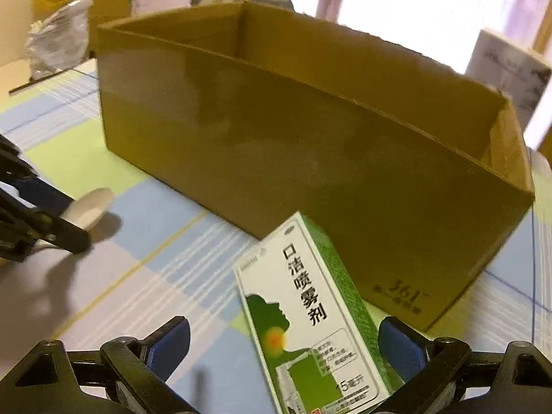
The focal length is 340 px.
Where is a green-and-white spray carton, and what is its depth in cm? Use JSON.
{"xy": [308, 312], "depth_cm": 16.1}
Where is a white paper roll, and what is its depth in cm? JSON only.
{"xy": [510, 65], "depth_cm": 39.0}
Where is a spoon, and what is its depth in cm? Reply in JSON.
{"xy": [96, 205], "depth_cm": 22.7}
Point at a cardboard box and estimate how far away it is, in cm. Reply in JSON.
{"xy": [308, 143], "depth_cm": 18.0}
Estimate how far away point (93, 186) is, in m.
0.262
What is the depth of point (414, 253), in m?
0.185
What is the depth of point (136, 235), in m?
0.236
